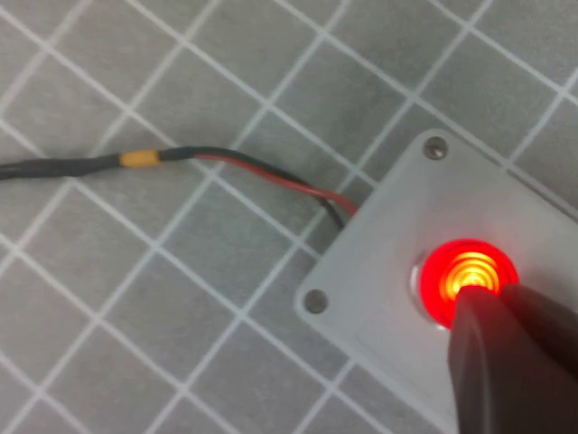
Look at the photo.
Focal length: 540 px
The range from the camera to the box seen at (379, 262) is 0.168 m.
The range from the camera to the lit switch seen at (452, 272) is 0.148 m.
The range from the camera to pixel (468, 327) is 0.099 m.
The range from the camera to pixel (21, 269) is 0.249 m.
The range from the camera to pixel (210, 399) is 0.236 m.
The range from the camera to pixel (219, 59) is 0.250 m.
